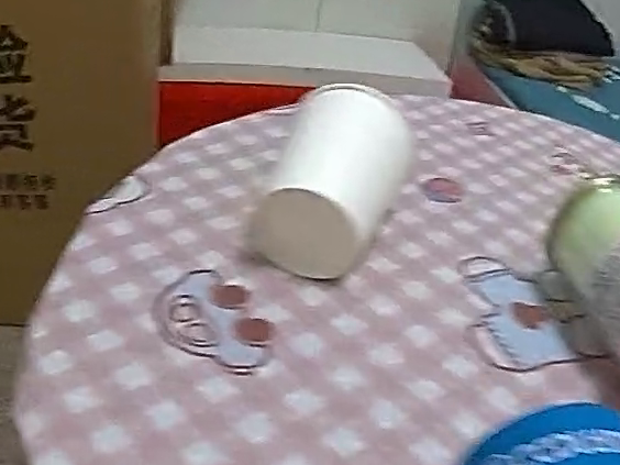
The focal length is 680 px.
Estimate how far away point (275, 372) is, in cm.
27.7
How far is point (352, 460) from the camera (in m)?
0.244
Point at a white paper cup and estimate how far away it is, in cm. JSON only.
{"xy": [322, 205], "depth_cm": 29.2}
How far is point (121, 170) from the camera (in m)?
1.100
